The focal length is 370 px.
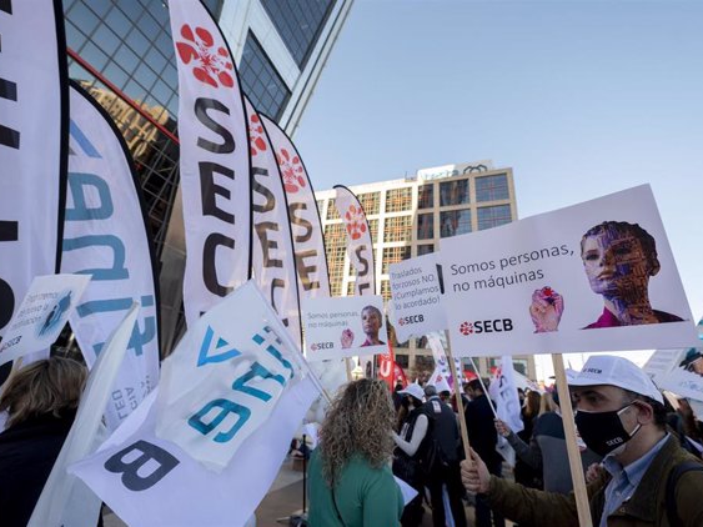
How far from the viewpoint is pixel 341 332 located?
5.06 metres

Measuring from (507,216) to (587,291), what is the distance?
156 ft

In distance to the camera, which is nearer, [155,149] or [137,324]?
[137,324]

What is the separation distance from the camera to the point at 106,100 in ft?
37.2

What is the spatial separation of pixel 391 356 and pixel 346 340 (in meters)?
6.04

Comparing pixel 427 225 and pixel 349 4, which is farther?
pixel 427 225

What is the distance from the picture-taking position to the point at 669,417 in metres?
3.98

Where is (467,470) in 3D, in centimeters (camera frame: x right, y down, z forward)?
(68, 120, 212)

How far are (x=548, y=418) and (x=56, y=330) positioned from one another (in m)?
4.31

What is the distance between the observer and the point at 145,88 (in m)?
13.8

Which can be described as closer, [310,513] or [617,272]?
[617,272]

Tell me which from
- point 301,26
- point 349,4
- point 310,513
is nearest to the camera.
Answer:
point 310,513

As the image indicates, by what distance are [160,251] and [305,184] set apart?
982 centimetres

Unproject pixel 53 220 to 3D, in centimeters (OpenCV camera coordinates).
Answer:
(-224, -32, 285)

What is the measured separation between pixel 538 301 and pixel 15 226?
347 centimetres

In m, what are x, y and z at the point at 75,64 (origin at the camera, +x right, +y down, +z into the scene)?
(-7.69, -5.56, 10.58)

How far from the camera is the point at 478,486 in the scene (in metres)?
2.10

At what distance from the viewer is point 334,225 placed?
5673 cm

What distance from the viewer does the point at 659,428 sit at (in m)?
1.74

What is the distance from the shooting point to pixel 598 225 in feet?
5.94

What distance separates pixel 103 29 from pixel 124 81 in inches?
59.6

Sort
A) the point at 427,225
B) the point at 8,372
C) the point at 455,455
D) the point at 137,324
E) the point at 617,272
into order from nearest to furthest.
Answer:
the point at 617,272, the point at 8,372, the point at 137,324, the point at 455,455, the point at 427,225

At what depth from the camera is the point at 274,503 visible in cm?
582
